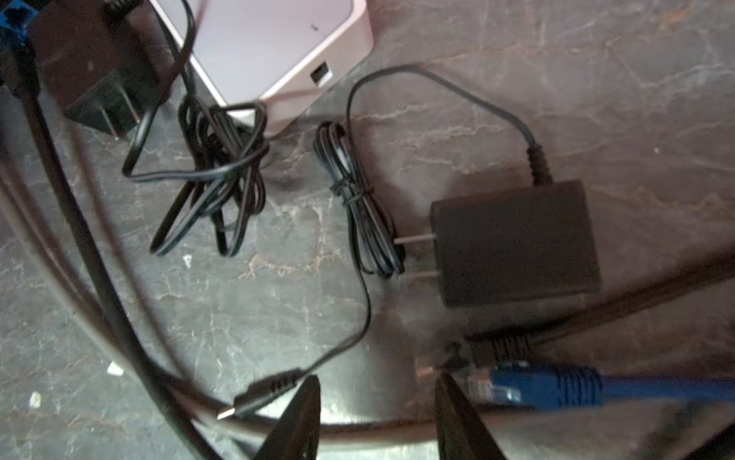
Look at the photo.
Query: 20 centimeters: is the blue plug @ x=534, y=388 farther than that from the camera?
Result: No.
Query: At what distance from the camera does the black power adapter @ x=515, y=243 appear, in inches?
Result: 3.7 inches.
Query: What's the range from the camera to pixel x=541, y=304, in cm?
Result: 11.5 centimeters.
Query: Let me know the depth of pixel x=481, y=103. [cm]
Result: 12.3 centimeters.
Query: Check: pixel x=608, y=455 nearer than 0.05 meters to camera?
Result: No.
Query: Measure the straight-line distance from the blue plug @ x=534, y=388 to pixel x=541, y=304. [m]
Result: 0.029 meters.
